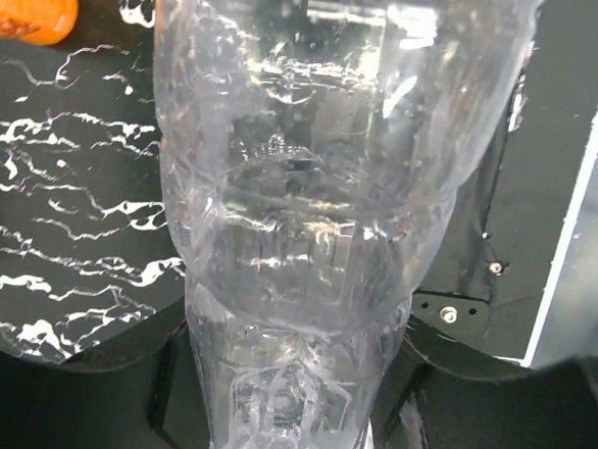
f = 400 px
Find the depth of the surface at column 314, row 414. 9.5 centimetres.
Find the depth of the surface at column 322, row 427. 9.7 centimetres.
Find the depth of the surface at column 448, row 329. 33.3 centimetres.
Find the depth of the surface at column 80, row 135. 33.6 centimetres.
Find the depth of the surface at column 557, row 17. 27.9 centimetres.
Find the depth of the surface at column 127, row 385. 6.2 centimetres.
